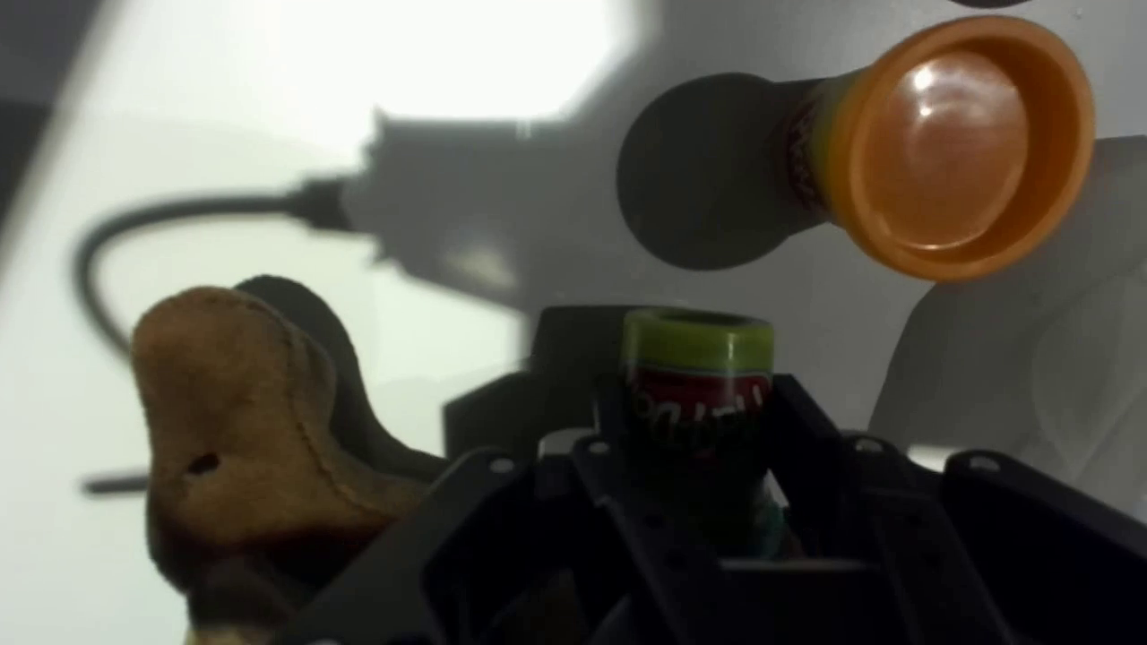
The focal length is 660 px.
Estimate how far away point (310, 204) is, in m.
0.176
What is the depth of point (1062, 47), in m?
0.120
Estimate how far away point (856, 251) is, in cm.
19.3
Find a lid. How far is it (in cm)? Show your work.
Location: (965, 122)
Edges: (884, 55), (1045, 237)
Size in the image = sqrt((1045 - 884)**2 + (237 - 55)**2) = 243 px
Real size ~ 4.9 cm
Depth = focal length * real size / size in the image = 660 * 4.9 / 243 = 13.3 cm
